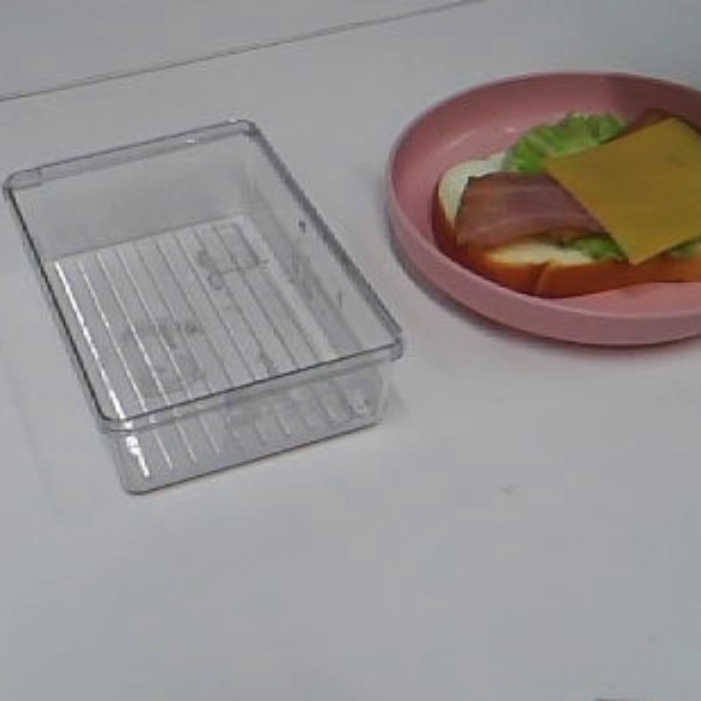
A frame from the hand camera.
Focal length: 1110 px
Cutting the print down the middle and keeping only the right piece, would you still have most of the sandwich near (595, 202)?
yes
Which of the sandwich or the bacon strip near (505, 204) would leave less free room in a box after being packed?
the sandwich
Would the sandwich survive a crop that discards the right half of the image?
no
If the sandwich and the bacon strip were moved into a crowded drawer, which would need the larger clear patch, the bacon strip or the sandwich?
the sandwich
